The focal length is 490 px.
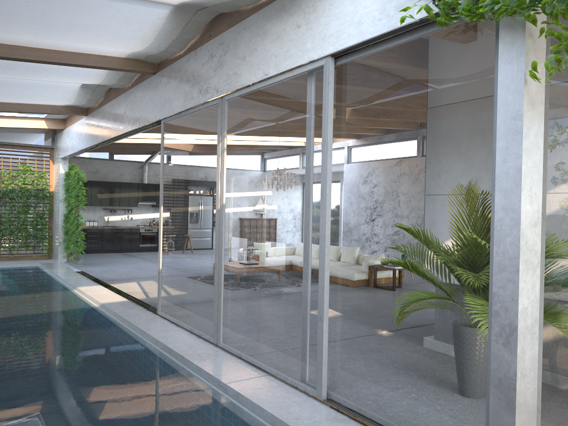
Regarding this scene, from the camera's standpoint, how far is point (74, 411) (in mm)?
3736

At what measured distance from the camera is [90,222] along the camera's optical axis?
15.7 m

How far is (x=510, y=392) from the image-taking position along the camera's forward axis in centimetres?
260

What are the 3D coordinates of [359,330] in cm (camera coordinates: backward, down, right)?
(-368, 88, 57)

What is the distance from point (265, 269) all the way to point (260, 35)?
87.8 inches

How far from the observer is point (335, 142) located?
3.95m

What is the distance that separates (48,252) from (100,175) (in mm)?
3352

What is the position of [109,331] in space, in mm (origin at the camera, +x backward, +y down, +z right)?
(-6131, 1483, -2174)

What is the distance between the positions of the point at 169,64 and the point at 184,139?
1.24m

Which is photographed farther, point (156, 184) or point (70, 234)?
point (156, 184)

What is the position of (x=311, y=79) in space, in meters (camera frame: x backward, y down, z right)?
(-4.08, -1.11, 0.23)

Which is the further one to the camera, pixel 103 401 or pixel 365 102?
pixel 103 401

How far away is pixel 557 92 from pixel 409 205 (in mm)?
1085

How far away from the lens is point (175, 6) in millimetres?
5258

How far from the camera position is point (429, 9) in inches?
113

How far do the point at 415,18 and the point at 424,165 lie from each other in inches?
35.8

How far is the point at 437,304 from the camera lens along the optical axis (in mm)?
3107

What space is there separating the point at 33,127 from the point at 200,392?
1034cm

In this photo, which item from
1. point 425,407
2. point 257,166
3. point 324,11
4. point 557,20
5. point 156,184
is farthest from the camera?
point 156,184

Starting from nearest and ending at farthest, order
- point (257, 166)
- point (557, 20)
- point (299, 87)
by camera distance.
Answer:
point (557, 20) < point (299, 87) < point (257, 166)

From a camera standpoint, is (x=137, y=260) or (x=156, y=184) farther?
(x=156, y=184)

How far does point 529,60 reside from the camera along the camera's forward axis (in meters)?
2.58

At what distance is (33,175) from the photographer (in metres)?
13.3
